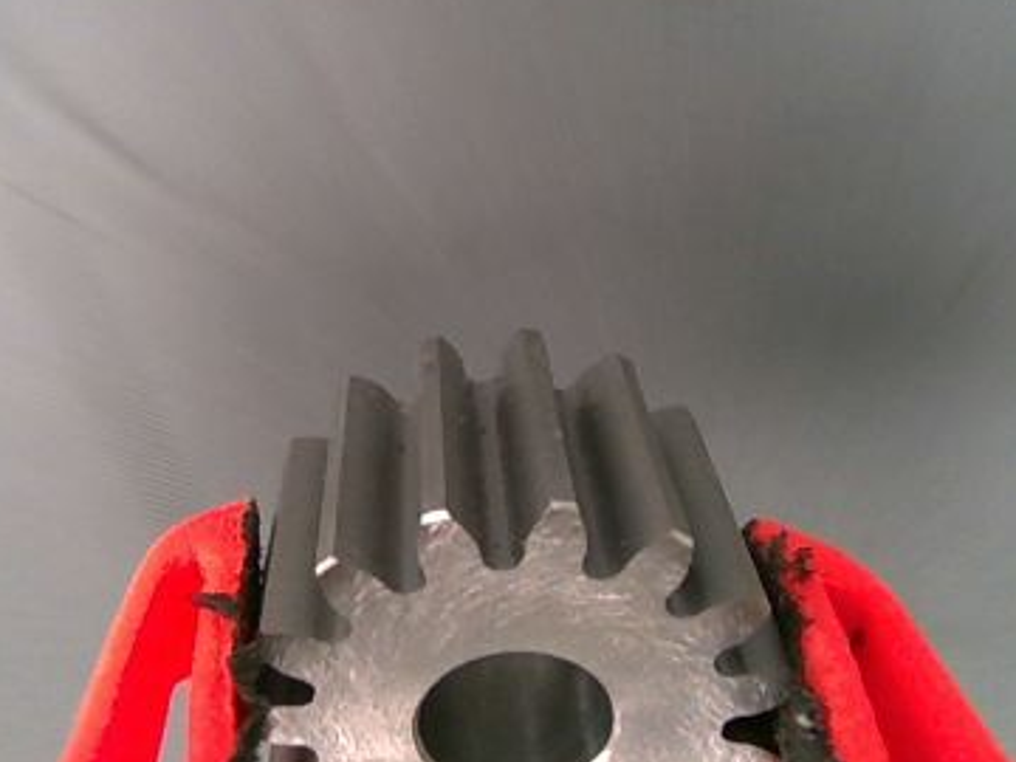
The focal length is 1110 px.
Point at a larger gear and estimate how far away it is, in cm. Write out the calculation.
Location: (520, 602)
Edge pixels: (266, 629), (765, 604)
Apparent size = √((765 - 266)² + (629 - 604)²) = 500 px
True size ≈ 3.5 cm
Depth = focal length · true size / apparent size = 1110 · 3.5 / 500 = 7.8 cm
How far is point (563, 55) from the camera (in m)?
0.14
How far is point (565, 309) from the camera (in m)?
0.16
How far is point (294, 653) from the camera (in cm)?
7.7
